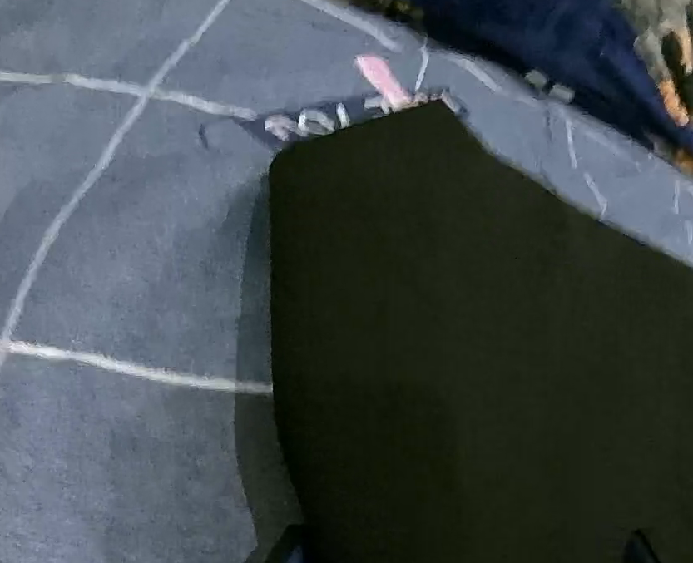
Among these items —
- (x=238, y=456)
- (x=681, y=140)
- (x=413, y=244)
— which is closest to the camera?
(x=238, y=456)

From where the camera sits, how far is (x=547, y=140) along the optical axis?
314 mm

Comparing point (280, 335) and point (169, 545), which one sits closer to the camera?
point (169, 545)

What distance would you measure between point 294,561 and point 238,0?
0.279 metres

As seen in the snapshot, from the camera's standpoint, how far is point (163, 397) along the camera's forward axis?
5.32 inches

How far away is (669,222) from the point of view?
33.5 centimetres

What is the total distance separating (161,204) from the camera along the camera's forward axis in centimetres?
17.1

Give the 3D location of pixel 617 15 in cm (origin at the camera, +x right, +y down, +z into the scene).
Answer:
(18.0, -21.2, 30.7)

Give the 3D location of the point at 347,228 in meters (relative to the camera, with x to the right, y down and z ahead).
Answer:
(0.000, -0.017, 0.168)

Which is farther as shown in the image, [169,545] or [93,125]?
[93,125]

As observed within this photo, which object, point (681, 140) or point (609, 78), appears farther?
point (681, 140)

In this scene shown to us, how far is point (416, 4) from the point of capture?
30.6cm

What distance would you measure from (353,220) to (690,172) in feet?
1.427

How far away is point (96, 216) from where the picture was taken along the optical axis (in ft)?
0.521

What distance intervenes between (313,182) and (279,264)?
0.114 feet

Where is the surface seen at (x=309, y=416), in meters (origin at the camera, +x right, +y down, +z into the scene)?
(-0.010, 0.034, 0.129)

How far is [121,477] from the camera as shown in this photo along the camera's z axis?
0.118 metres

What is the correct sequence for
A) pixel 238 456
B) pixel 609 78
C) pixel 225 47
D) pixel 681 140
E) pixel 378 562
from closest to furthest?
pixel 378 562
pixel 238 456
pixel 225 47
pixel 609 78
pixel 681 140

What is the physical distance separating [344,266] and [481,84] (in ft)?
0.731

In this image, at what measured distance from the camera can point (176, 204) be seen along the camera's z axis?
0.174 metres

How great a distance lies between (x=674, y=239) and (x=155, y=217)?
1.125 ft

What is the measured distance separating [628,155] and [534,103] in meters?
0.102

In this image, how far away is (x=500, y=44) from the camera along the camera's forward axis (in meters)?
0.327
